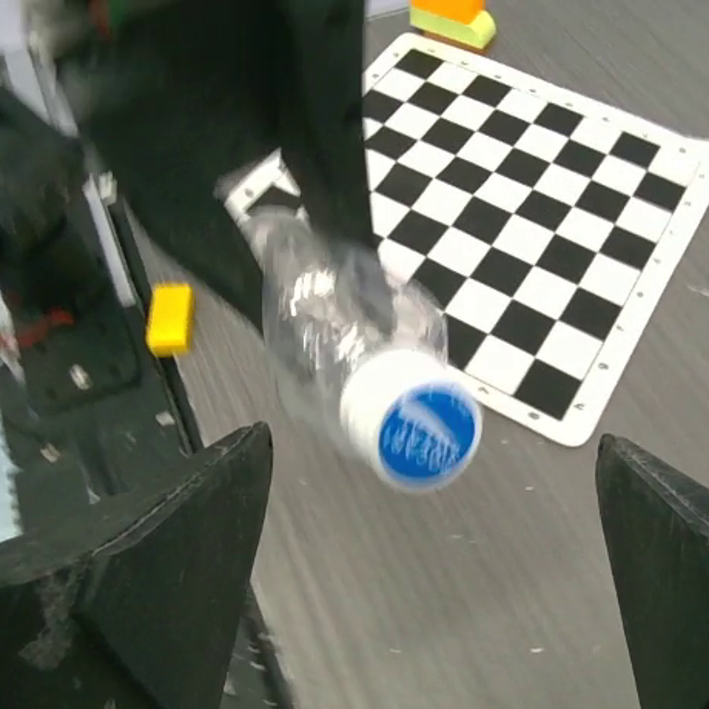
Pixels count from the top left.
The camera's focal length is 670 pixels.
### In this image, is the chessboard at (x=541, y=193) less than 20 cm from the tips of the fingers? (yes/no)
no

